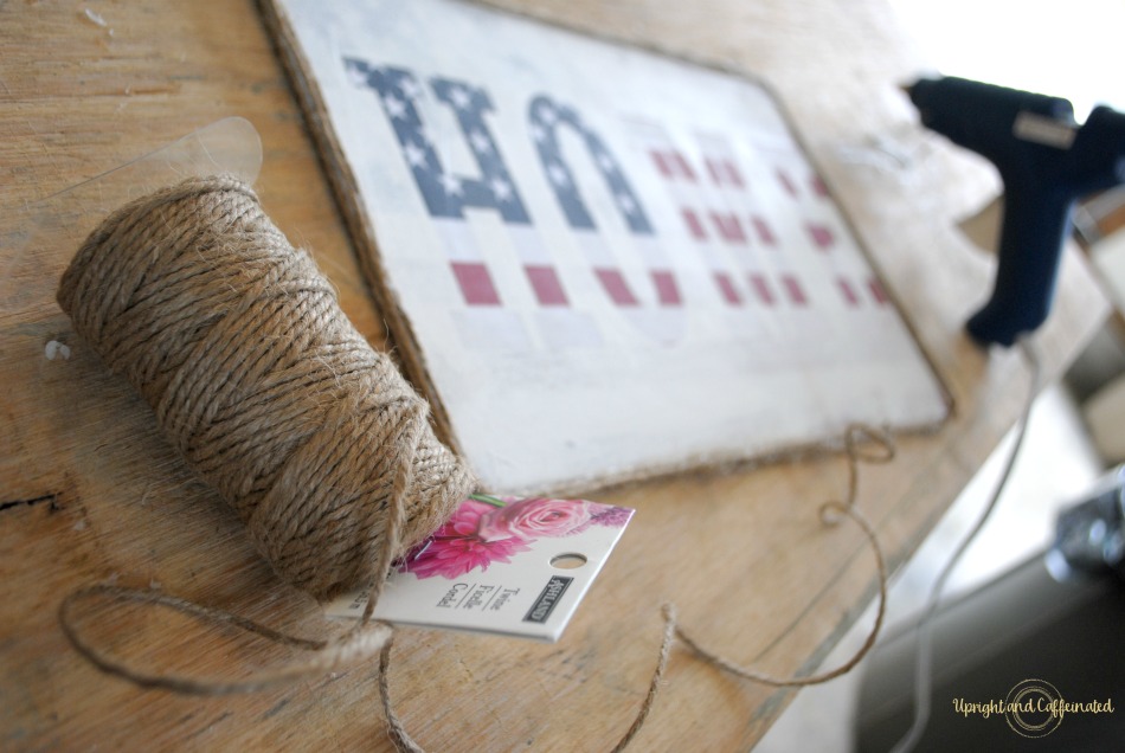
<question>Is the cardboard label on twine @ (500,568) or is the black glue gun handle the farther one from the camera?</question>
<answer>The black glue gun handle.</answer>
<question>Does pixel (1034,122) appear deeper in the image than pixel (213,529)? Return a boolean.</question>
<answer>True</answer>
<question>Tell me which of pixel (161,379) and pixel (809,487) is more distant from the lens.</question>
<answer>Pixel (809,487).</answer>
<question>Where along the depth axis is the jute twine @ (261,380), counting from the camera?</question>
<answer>280 mm.</answer>
